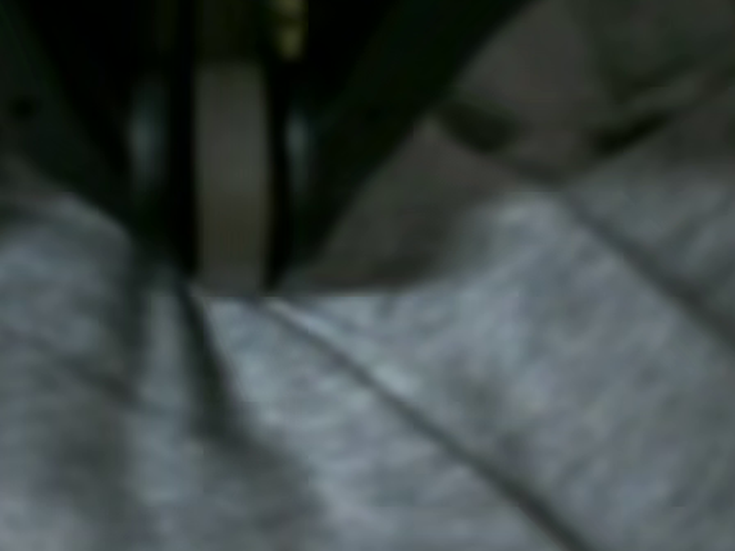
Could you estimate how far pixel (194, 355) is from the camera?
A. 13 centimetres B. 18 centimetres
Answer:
A
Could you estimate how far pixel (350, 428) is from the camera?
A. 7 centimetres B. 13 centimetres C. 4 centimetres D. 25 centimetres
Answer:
B
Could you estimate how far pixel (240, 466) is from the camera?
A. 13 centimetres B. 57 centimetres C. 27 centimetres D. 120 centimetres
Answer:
A
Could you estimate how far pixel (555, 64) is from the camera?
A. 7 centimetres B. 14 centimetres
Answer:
B
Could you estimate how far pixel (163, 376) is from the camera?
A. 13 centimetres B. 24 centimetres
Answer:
A
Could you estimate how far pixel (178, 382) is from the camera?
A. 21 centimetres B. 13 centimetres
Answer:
B
